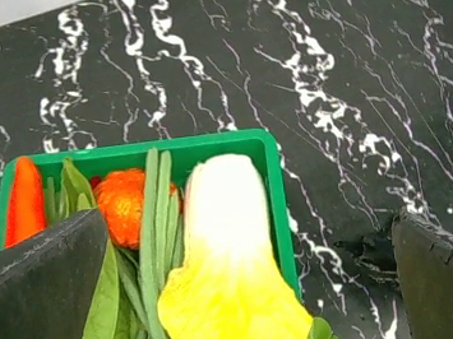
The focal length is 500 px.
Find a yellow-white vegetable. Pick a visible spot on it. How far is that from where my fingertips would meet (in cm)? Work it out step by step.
Where the fingertips would meet: pixel (245, 222), depth ≈ 14.9 cm
Yellow-white vegetable: pixel (225, 281), depth ≈ 35.8 cm
Forward = object depth - fingertip depth = 35.8 - 14.9 = 20.9 cm
Right of the fingertips ≈ -1.7 cm
Down from the fingertips ≈ 7.0 cm
Total distance = sqrt(forward^2 + right^2 + down^2) = sqrt(20.9^2 + (-1.7)^2 + 7.0^2) = 22.1 cm
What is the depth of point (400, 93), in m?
0.540
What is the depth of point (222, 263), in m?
0.372
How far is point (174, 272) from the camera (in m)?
0.388
